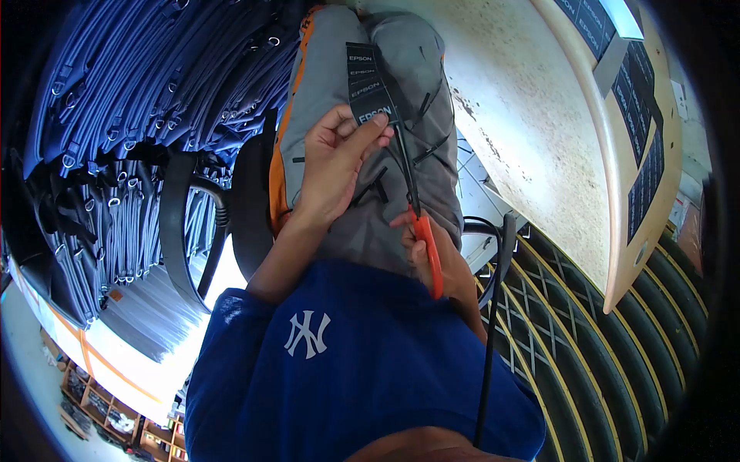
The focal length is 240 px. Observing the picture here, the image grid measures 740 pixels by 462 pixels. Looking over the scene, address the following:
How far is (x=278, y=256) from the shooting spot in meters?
0.27

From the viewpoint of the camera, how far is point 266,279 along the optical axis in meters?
0.28

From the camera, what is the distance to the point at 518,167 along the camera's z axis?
462 mm

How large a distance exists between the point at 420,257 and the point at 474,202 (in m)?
0.88

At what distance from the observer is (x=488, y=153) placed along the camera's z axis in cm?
59.3

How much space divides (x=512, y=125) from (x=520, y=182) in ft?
0.76

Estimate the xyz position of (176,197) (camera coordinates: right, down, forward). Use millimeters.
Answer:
(-251, -49, 258)

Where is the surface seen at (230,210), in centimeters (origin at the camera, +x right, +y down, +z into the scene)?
(-26.1, -4.6, 44.2)

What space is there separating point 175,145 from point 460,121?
0.75 m

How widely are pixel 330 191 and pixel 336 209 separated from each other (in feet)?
0.09

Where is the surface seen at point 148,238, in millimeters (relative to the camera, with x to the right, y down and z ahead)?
(-552, 15, 446)

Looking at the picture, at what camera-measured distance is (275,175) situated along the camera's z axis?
347 millimetres

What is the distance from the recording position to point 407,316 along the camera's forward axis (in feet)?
0.86

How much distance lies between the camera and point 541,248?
3.028 ft

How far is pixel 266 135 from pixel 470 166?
81.2 cm

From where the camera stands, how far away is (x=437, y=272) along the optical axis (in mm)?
227

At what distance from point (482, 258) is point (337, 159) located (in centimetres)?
114.8

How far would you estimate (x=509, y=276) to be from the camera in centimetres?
98.0
